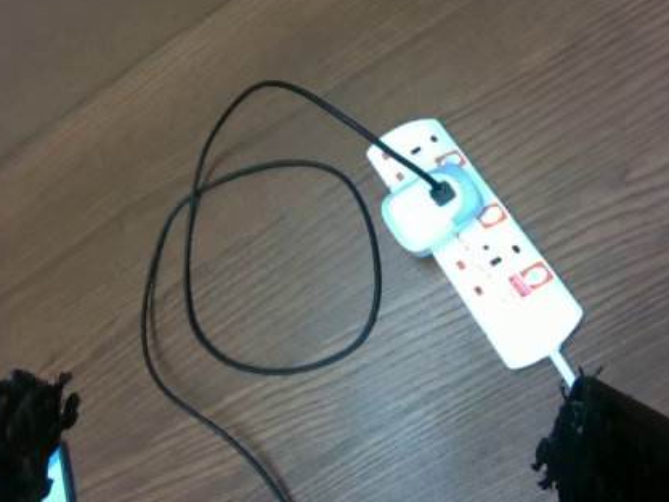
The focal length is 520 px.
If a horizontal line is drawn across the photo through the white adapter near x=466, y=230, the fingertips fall below it.
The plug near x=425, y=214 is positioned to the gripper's right.
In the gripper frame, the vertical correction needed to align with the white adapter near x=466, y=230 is 0.10 m down.
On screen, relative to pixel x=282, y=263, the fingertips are lower.
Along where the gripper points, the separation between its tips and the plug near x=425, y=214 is 0.27 m.
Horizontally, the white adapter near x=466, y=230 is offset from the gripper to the right.
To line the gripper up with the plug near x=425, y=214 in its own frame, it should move 0.08 m right and 0.09 m down.
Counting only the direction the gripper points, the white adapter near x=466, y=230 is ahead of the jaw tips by 0.28 m.
